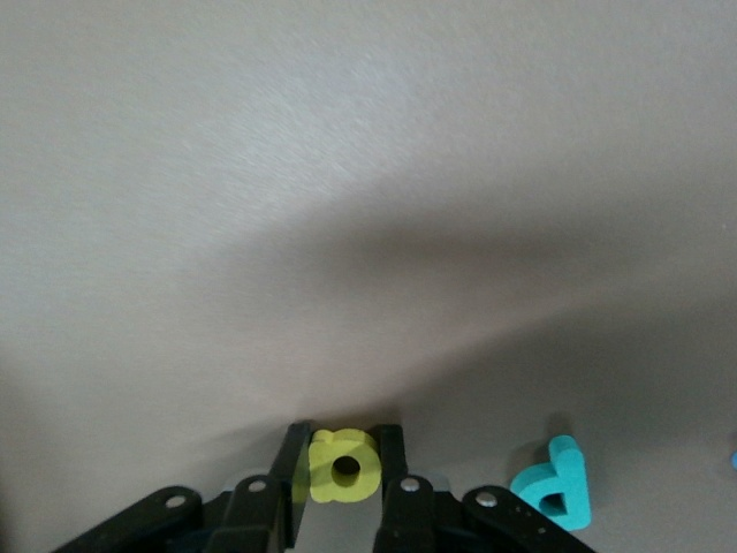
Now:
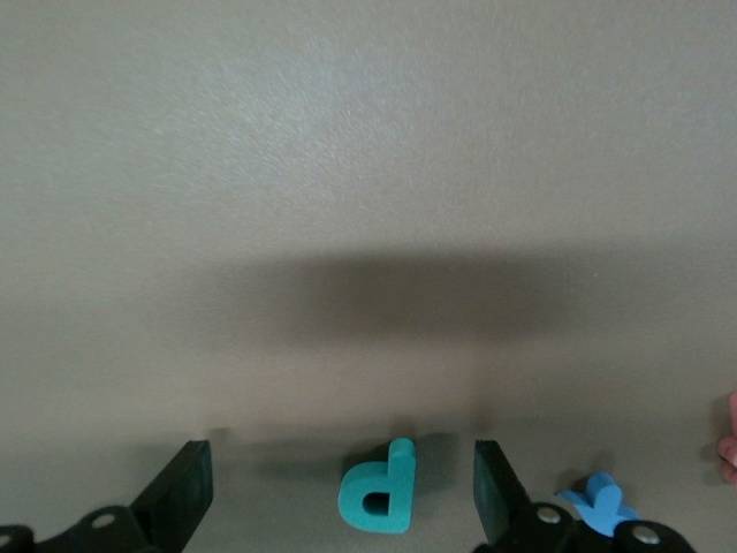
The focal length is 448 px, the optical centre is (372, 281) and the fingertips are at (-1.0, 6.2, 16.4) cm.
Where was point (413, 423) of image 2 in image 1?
[567, 419]
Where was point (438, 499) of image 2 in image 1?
[611, 487]
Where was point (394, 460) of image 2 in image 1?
[559, 459]
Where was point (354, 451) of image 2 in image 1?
[517, 456]
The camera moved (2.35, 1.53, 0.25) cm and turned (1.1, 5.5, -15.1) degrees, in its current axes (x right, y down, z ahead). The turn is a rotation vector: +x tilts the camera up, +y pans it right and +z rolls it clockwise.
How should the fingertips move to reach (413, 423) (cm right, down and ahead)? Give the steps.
Same point in image 1: (567, 419)
Lens distortion: small
Without the rotation = (567, 419) rotated by (-1.1, -5.5, 15.1) degrees = (477, 463)
Disparity in x = 477 - 413 = 64 px
Pixels from centre = 477 - 372 = 105 px
Depth = (focal length * move right - pixels from centre * move ahead) / disparity = (448 * 2.35 - 105 * 0.25) / 64 = (1052.8 - 26.25) / 64 = 1026.55 / 64 = 16.0 cm
Right of the camera = (x - centre x) * depth / focal length = (413 - 372) * 16.0 / 448 = 1.5 cm
Down from the camera = (y - centre y) * depth / focal length = (423 - 281) * 16.0 / 448 = 5.1 cm
Offset = (right, down, depth) - fingertips = (1.5, 5.1, 16.0) - (-1.0, 6.2, 16.4) = (2.5, -1.1, -0.4) cm
Between the fingers? maybe
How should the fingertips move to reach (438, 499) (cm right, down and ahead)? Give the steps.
Same point in image 1: (611, 487)
Lens distortion: small
Without the rotation = (611, 487) rotated by (-1.1, -5.5, 15.1) degrees = (501, 537)
Disparity in x = 501 - 438 = 63 px
Pixels from centre = 501 - 372 = 129 px
Depth = (focal length * move right - pixels from centre * move ahead) / disparity = (448 * 2.35 - 129 * 0.25) / 63 = (1052.8 - 32.25) / 63 = 1020.55 / 63 = 16.2 cm
Right of the camera = (x - centre x) * depth / focal length = (438 - 372) * 16.2 / 448 = 2.4 cm
Down from the camera = (y - centre y) * depth / focal length = (499 - 281) * 16.2 / 448 = 7.9 cm
Offset = (right, down, depth) - fingertips = (2.4, 7.9, 16.2) - (-1.0, 6.2, 16.4) = (3.4, 1.7, -0.2) cm
Between the fingers? maybe
